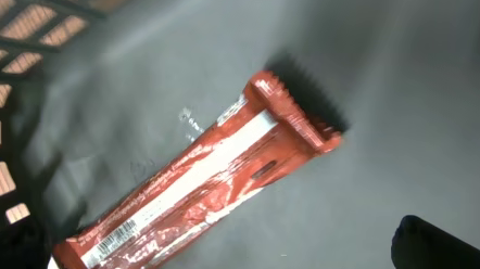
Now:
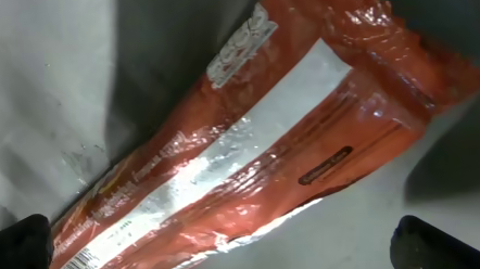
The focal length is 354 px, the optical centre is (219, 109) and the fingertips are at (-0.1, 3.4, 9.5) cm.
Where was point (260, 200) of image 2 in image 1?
[231, 186]
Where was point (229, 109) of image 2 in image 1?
[223, 135]
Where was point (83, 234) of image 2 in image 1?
[134, 205]
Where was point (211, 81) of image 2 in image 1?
[217, 123]
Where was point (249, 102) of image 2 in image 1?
[231, 133]
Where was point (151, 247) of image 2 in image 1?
[169, 219]
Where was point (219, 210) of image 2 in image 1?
[210, 192]
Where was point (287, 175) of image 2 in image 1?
[245, 173]
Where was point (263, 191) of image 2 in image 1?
[233, 181]
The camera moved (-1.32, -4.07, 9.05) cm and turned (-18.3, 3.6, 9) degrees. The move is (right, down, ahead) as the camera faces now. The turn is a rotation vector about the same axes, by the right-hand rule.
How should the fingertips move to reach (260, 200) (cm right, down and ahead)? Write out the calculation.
Match in image 1: (231, 186)
Lens distortion: small
Without the rotation = (231, 186) rotated by (18.3, -3.6, -9) degrees = (211, 71)
Shift in y = 71 - 200 = -129 px
Pixels from centre = 71 - 109 = -38 px
Depth = (focal length · move down - pixels from centre · move ahead) / shift = (354 · (-4.07) - (-38) · 9.05) / (-129) = (-1440.78 - (-343.9)) / (-129) = -1096.88 / (-129) = 8.5 cm
Right of the camera = (x - centre x) · depth / focal length = (260 - 219) · 8.5 / 354 = 1.0 cm
Down from the camera = (y - centre y) · depth / focal length = (200 - 109) · 8.5 / 354 = 2.2 cm
Offset = (right, down, depth) - fingertips = (1.0, 2.2, 8.5) - (-0.1, 3.4, 9.5) = (1.1, -1.2, -1.0) cm
Between the fingers? maybe
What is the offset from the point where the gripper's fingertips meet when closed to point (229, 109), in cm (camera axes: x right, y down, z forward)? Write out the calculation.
Match in image 1: (223, 135)
Lens distortion: small
Without the rotation = (223, 135) rotated by (18.3, -3.6, -9) degrees = (195, 21)
Shift in y = 21 - 109 = -88 px
Pixels from centre = 21 - 109 = -88 px
Depth = (focal length · move down - pixels from centre · move ahead) / shift = (354 · (-4.07) - (-88) · 9.05) / (-88) = (-1440.78 - (-796.4)) / (-88) = -644.38 / (-88) = 7.3 cm
Right of the camera = (x - centre x) · depth / focal length = (229 - 219) · 7.3 / 354 = 0.2 cm
Down from the camera = (y - centre y) · depth / focal length = (109 - 109) · 7.3 / 354 = 0.0 cm
Offset = (right, down, depth) - fingertips = (0.2, 0.0, 7.3) - (-0.1, 3.4, 9.5) = (0.3, -3.4, -2.2) cm
Between the fingers? no
